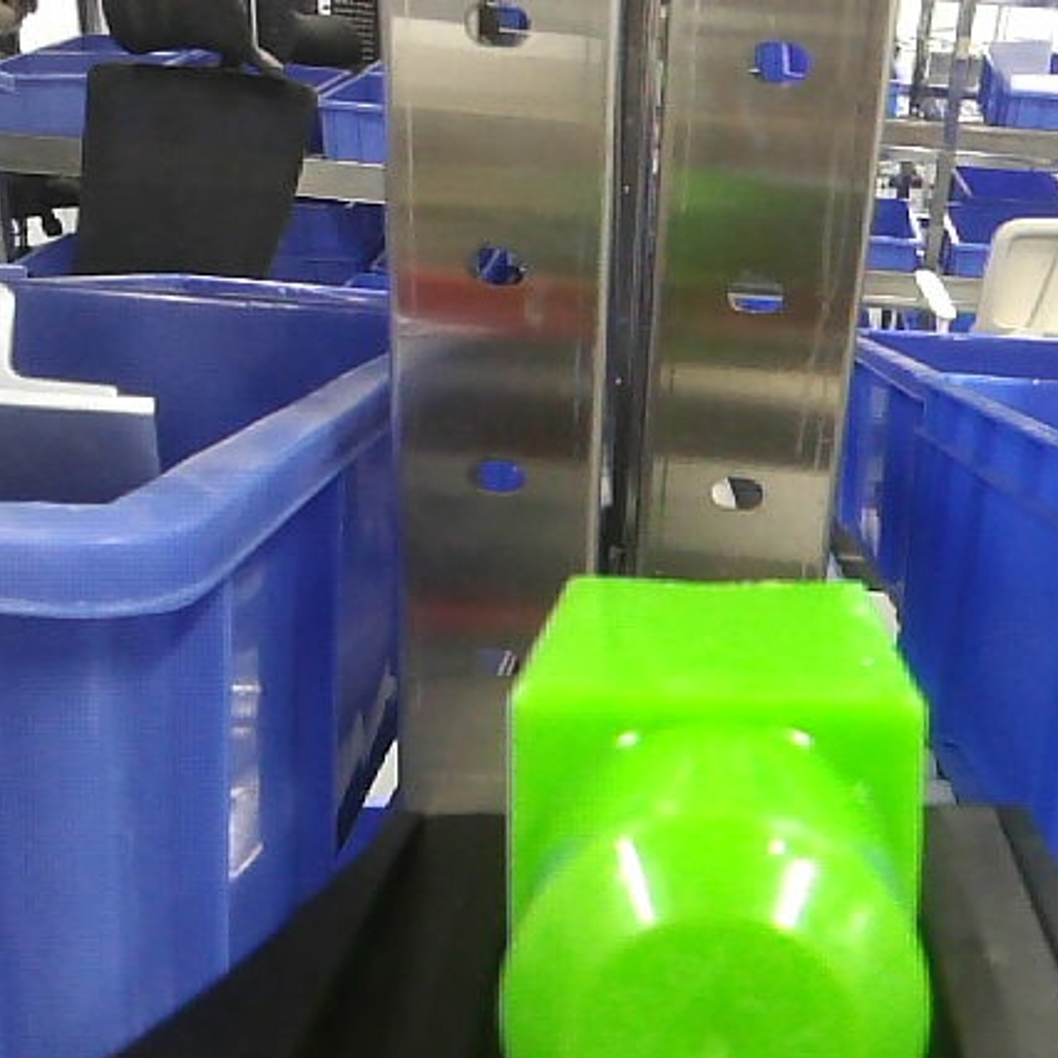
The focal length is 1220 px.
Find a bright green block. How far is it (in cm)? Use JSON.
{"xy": [718, 994], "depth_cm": 7.7}
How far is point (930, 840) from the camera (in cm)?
10.2
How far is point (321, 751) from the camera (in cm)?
34.9
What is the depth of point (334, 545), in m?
0.325
